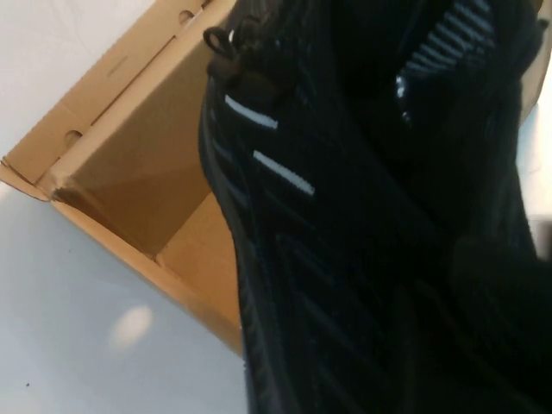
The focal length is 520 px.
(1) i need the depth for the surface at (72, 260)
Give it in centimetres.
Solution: From the viewpoint of this photo, the surface at (72, 260) is 52.6 centimetres away.
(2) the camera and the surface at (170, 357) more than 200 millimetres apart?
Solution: yes
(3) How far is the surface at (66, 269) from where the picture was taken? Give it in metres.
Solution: The depth of the surface at (66, 269) is 0.523 metres.
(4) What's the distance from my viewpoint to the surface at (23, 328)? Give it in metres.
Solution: From the viewpoint of this photo, the surface at (23, 328) is 0.506 metres away.
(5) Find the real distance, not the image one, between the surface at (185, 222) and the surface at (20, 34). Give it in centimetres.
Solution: Measured in 3D, the distance from the surface at (185, 222) to the surface at (20, 34) is 25.9 centimetres.
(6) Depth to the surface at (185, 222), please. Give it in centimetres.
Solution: Relative to the camera, the surface at (185, 222) sits at a depth of 49.5 centimetres.
